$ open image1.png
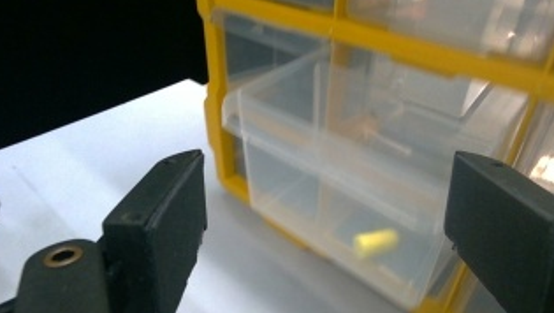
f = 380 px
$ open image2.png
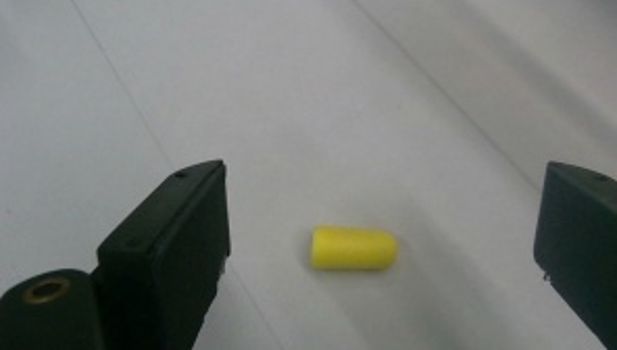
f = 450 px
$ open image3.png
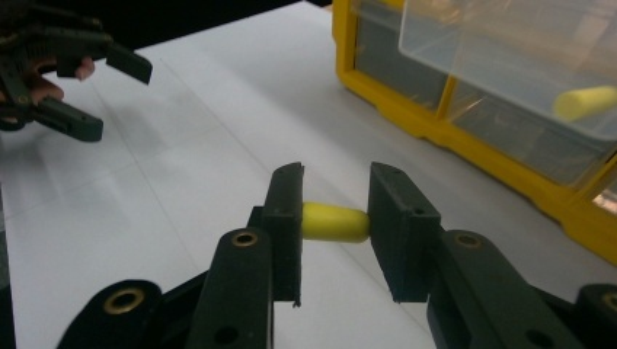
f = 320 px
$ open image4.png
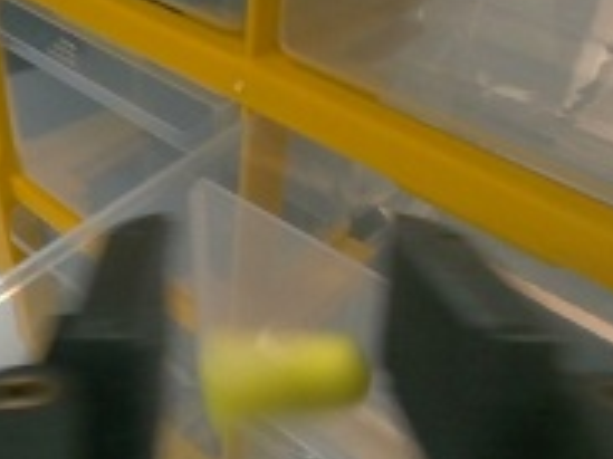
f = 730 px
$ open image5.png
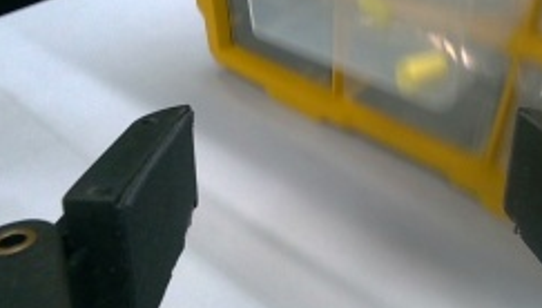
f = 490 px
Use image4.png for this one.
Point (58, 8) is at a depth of 0.203 metres.
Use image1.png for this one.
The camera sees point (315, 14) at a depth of 0.246 metres.
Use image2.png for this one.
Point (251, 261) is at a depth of 0.142 metres.
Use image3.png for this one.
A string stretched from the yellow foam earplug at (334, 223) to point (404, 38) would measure 0.138 metres.
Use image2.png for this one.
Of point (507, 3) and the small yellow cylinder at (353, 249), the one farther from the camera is point (507, 3).
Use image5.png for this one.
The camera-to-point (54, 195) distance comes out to 0.345 metres.
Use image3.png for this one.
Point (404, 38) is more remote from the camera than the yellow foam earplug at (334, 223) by 0.094 metres.
